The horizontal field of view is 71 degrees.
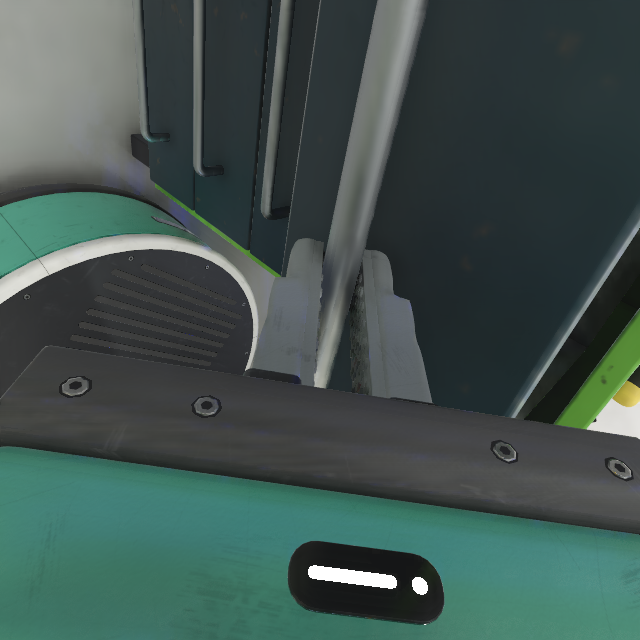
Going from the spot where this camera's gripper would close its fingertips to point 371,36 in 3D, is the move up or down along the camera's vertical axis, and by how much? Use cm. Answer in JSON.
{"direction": "up", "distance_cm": 4.9}

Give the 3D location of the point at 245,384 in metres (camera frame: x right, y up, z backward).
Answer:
(-0.013, -0.011, -0.077)

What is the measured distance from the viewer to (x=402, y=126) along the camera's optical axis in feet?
0.499

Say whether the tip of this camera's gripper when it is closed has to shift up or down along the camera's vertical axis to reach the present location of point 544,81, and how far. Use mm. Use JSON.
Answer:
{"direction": "up", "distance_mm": 44}

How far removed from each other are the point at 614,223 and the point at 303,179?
0.120 meters

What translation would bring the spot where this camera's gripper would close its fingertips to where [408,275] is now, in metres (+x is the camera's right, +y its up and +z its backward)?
(0.028, -0.002, -0.007)

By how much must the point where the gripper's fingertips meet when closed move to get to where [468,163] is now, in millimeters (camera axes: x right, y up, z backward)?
(40, 30, 24)

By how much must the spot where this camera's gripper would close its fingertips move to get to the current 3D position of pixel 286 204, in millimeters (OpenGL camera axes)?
(-44, 111, -338)

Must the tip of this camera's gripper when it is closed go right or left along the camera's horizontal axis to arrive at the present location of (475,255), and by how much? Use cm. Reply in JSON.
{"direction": "right", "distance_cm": 4.6}

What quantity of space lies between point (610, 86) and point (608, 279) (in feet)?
1.424

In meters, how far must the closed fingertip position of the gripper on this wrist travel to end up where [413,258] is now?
0.029

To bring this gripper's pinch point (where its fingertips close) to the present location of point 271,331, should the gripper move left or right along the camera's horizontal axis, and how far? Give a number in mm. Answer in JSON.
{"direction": "left", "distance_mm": 18}

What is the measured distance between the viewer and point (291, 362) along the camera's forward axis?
10.2 centimetres

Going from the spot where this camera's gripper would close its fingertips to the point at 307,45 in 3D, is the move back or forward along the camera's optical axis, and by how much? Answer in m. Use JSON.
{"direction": "forward", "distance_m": 0.246}

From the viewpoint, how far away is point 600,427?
71.04 inches

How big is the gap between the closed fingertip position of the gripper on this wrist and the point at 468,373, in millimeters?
63

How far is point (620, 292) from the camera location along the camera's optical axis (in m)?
0.469

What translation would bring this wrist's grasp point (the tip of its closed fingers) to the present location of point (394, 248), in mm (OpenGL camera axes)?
(22, 9, -7)

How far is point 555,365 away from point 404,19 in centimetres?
45.3

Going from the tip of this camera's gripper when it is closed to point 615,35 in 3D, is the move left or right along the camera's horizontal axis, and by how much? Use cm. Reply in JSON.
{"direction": "right", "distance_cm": 6.3}
